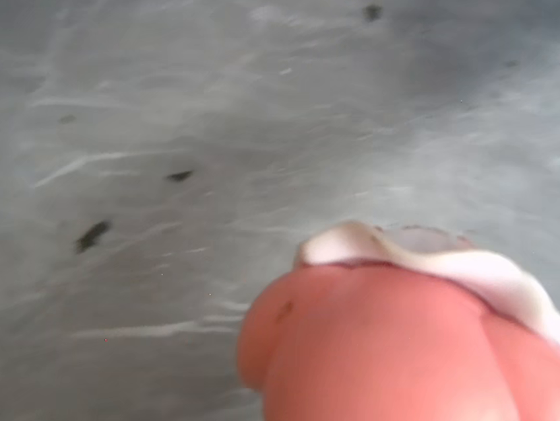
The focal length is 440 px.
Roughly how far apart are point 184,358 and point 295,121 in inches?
3.20

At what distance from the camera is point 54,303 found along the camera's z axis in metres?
0.141

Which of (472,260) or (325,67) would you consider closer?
(472,260)

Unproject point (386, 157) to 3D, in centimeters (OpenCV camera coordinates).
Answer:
(4.2, -1.9, 16.8)

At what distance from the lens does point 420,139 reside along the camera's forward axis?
0.566ft

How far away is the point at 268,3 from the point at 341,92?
0.043m

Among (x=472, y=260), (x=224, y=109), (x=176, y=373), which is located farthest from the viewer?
(x=224, y=109)

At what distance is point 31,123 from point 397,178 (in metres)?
0.119

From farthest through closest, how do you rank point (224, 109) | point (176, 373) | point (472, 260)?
1. point (224, 109)
2. point (176, 373)
3. point (472, 260)

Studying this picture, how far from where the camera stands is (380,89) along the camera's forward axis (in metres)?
0.175

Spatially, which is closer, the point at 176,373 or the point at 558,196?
the point at 176,373

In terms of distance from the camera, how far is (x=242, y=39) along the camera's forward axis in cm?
16.9

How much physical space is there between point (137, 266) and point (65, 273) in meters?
0.018

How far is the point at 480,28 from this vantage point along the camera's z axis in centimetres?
19.3

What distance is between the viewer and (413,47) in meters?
0.183

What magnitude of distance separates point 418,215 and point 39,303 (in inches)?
4.77

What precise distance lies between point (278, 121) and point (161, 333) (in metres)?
0.075

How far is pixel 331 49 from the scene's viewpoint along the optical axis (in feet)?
0.574

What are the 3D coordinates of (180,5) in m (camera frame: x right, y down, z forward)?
(-0.034, -0.069, 0.168)

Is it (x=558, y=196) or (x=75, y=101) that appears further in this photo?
(x=558, y=196)

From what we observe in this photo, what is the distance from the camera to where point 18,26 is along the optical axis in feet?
0.514

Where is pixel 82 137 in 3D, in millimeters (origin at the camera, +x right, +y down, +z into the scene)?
(-58, -21, 152)

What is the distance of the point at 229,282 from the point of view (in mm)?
149
